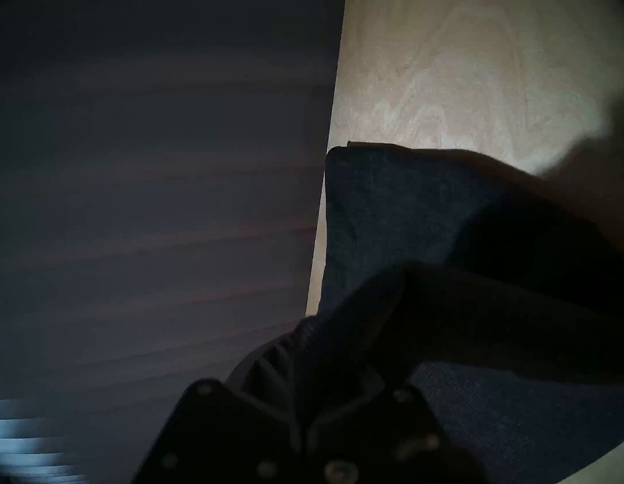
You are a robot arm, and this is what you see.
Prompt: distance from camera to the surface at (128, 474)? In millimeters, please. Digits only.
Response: 1536

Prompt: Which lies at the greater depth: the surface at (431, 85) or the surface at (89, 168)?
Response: surface at (89, 168)

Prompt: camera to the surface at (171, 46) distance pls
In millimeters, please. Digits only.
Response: 561

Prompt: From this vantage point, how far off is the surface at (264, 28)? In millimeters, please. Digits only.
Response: 617

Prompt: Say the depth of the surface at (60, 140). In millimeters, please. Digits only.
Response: 556

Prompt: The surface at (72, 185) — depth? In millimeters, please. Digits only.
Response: 622

